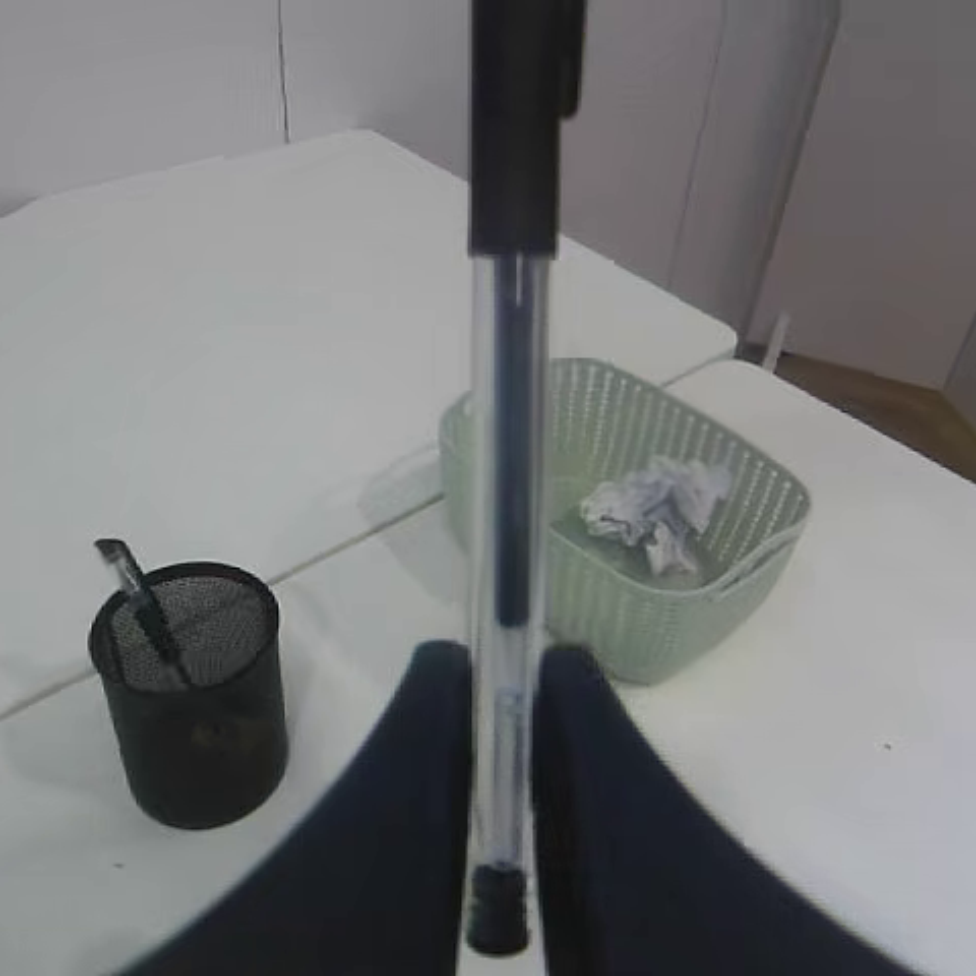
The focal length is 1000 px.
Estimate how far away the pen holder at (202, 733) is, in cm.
47.9
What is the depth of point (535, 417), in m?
0.105
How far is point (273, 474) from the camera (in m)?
0.703
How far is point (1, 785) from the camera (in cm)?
50.1
